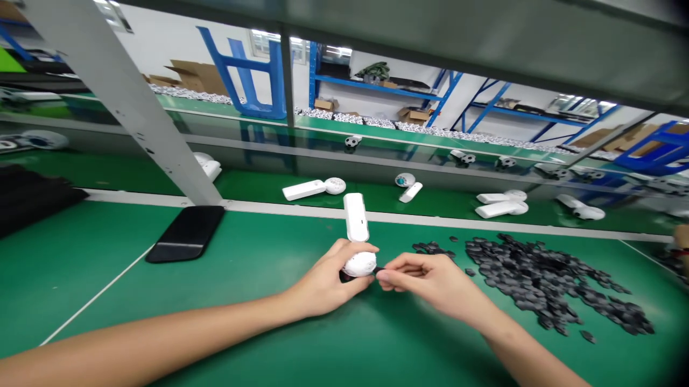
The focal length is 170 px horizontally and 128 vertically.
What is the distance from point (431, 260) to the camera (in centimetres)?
21.9

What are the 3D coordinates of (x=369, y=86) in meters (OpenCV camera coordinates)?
(0.267, -1.881, 2.178)

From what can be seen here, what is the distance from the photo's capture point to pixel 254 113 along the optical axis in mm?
991

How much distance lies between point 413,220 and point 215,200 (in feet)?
1.66

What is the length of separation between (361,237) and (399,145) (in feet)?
9.24

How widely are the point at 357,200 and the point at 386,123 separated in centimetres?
231.6

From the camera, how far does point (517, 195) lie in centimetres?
59.1

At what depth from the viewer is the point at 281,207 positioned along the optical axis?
398mm

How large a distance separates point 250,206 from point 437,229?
47.9cm

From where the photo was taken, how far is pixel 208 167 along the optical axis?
17.59 inches

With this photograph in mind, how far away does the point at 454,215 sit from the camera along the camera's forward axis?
1.756 ft

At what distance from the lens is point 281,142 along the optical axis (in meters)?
1.05

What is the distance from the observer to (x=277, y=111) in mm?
964

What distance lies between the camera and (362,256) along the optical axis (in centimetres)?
25.2

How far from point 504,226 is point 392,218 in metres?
0.34

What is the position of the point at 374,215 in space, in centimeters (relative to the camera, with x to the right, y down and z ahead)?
(7.4, 7.9, 49.0)

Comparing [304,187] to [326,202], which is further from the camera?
[326,202]

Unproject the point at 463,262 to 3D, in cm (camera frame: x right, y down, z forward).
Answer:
(25.1, 19.8, 36.6)

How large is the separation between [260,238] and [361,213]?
0.21 m
